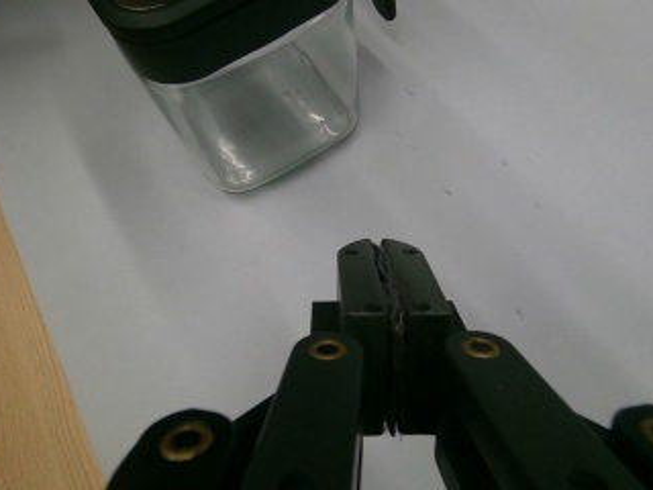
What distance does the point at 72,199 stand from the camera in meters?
0.196

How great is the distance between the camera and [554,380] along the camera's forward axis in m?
0.144

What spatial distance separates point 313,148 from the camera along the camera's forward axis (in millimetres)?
189

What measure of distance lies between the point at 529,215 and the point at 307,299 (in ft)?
0.299

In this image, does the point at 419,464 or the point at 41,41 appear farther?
the point at 41,41

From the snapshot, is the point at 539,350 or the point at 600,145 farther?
the point at 600,145

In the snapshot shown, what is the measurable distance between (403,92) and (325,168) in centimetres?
5.2

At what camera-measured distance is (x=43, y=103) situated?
8.71 inches

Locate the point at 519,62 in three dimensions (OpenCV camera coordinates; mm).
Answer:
(88, -83, 199)

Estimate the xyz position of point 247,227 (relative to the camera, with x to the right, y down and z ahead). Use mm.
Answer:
(-32, -7, 180)

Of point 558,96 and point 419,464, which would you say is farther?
point 558,96

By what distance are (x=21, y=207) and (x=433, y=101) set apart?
187 mm

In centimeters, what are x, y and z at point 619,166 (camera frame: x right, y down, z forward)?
(11.7, -3.1, 17.3)

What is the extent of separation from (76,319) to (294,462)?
0.155 metres

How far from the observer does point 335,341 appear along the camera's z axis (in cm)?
7.2

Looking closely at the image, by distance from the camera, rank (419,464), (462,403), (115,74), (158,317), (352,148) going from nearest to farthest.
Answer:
(462,403) < (419,464) < (158,317) < (352,148) < (115,74)

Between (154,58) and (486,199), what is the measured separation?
0.126 meters

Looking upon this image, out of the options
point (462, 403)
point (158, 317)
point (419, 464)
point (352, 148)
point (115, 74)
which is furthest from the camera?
point (115, 74)

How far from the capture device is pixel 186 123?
0.149 metres

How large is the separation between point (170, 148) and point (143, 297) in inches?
2.75

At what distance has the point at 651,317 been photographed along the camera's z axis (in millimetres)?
149

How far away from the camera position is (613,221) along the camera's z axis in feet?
0.537

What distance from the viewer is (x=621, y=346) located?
0.479ft
